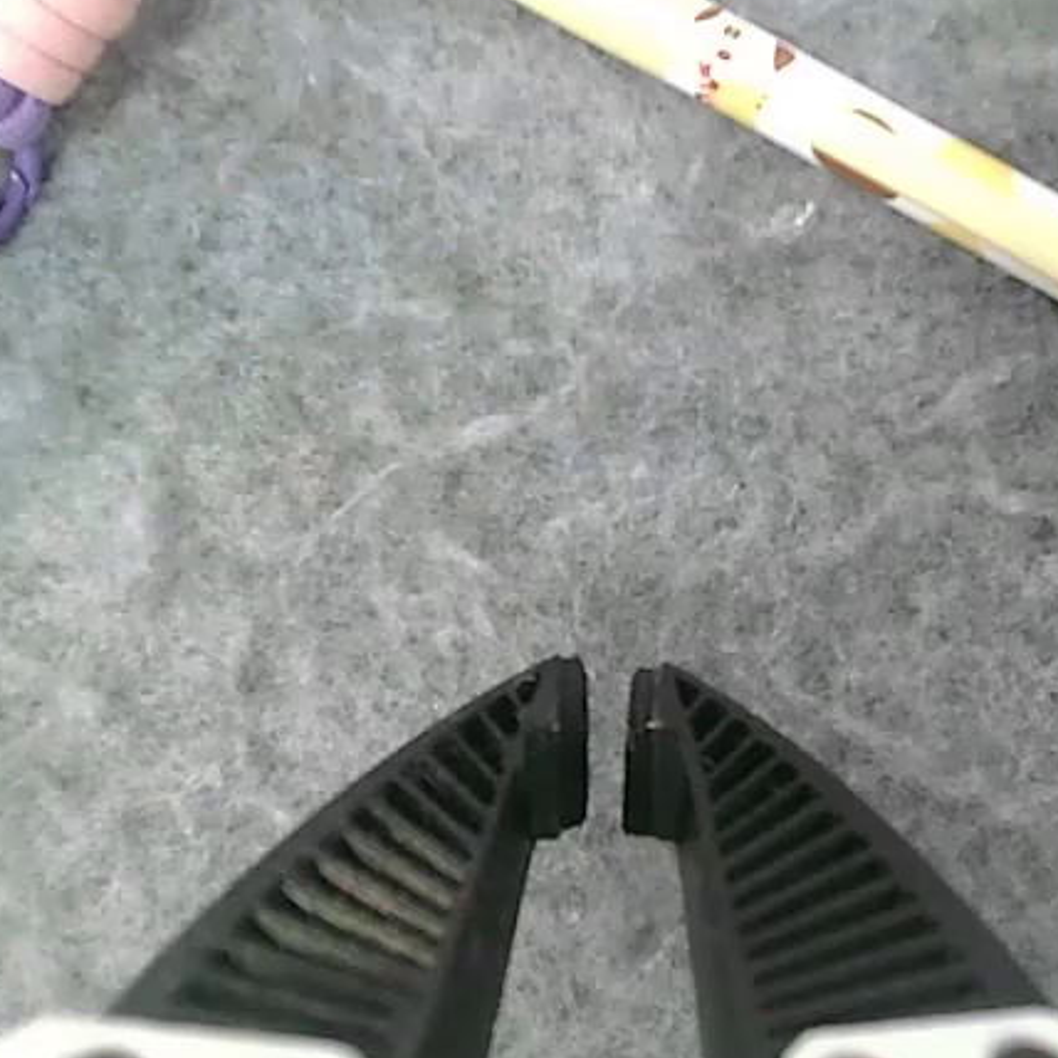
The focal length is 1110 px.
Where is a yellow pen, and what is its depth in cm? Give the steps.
Location: (829, 132)
Edge pixels: (803, 156), (847, 76)
Span in the image = sqrt((847 - 803)^2 + (156 - 76)^2) = 91 px
Physical span ≈ 1.1 cm
Distance from the camera = focal length * physical span / span in the image = 1110 * 1.1 / 91 = 13.4 cm
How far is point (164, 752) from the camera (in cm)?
13.4
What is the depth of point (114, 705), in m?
0.14
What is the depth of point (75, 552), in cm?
13.7
